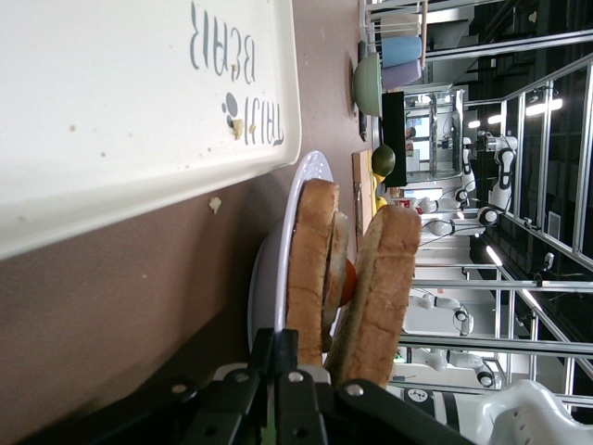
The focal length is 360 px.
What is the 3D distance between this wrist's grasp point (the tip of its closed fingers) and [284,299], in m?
0.028

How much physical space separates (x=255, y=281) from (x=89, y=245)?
0.114 m

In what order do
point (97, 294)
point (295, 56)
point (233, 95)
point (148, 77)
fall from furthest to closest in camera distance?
point (295, 56)
point (233, 95)
point (148, 77)
point (97, 294)

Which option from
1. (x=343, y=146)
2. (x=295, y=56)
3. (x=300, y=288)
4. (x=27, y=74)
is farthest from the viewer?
(x=343, y=146)

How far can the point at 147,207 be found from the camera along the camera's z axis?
12.4cm

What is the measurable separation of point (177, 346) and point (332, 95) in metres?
0.465

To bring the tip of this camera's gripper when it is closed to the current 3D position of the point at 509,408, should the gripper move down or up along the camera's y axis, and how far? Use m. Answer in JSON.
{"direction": "down", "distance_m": 0.283}

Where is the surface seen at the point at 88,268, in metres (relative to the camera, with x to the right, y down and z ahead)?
(-0.064, 0.013, 0.108)

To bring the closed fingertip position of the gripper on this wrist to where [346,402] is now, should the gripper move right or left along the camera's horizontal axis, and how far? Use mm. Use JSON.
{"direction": "right", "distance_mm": 24}

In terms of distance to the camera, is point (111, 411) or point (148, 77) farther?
point (148, 77)

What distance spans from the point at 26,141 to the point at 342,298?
6.46 inches

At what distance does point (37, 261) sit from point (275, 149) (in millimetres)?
198

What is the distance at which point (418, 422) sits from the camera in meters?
0.096

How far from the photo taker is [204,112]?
0.173 m

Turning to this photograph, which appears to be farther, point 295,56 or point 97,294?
point 295,56

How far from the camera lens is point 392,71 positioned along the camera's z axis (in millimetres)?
1048

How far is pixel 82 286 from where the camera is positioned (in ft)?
0.347

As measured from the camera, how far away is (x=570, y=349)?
1.199 meters

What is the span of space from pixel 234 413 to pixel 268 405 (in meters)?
0.039

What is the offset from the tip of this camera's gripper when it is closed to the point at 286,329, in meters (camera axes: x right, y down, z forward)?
(0.005, -0.017, -0.006)

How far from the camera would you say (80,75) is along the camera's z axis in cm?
10.5

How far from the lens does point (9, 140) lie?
0.085 meters

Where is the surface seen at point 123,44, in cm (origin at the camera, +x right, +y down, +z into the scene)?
(-6.0, -6.2, 12.2)

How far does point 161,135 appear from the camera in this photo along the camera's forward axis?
141 millimetres

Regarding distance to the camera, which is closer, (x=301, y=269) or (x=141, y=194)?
(x=141, y=194)

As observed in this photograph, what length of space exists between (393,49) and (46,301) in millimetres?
1105

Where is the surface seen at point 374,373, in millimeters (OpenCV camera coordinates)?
(35, 67, 164)
